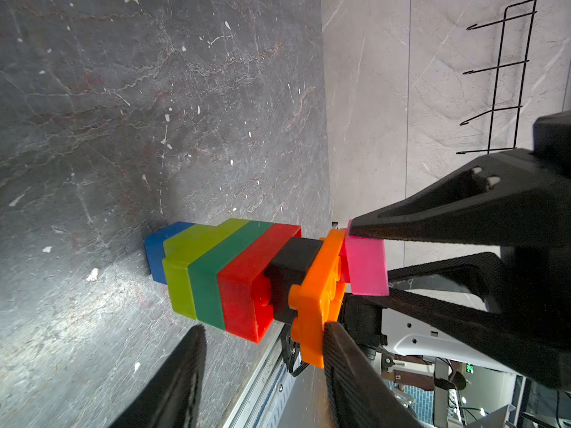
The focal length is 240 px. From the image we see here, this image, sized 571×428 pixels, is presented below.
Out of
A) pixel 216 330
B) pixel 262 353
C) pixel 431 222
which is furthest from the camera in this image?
pixel 262 353

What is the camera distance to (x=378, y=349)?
1.230 feet

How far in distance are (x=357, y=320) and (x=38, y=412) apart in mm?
376

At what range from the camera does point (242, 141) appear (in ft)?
0.872

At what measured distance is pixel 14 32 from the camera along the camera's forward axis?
0.095 meters

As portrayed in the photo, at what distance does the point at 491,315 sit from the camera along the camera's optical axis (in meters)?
0.111

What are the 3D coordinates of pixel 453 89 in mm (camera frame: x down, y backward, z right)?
(-252, -543, 358)

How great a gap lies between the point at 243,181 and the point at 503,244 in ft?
0.722

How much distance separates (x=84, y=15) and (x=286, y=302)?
182 millimetres

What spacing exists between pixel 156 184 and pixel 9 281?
8.9 centimetres

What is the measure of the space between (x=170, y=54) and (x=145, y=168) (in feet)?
0.284

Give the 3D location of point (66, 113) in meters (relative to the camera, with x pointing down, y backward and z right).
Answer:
(-0.050, -0.115, -0.116)

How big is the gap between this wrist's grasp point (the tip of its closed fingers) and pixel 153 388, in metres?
0.042

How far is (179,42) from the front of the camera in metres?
0.180

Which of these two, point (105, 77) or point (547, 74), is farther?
point (547, 74)

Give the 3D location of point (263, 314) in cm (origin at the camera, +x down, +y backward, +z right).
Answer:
(4.5, -11.7, -1.1)

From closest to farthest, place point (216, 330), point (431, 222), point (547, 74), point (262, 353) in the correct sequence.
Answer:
1. point (431, 222)
2. point (216, 330)
3. point (262, 353)
4. point (547, 74)

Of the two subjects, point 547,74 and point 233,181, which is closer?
point 233,181

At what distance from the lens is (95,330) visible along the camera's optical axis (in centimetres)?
13.3

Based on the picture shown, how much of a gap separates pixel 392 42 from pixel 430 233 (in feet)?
1.986

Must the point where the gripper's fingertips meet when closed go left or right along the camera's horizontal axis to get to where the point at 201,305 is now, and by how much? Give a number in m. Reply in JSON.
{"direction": "left", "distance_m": 0.036}

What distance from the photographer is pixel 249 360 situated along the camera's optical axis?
29.7cm

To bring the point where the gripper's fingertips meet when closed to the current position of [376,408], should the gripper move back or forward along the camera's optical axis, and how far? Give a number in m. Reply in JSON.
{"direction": "back", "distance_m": 0.033}

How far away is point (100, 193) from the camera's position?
13.2cm

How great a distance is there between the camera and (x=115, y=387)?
0.146 meters

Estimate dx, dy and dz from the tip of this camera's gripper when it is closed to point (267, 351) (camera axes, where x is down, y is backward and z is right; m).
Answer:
(0.132, -0.243, -0.018)

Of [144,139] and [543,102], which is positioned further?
[543,102]
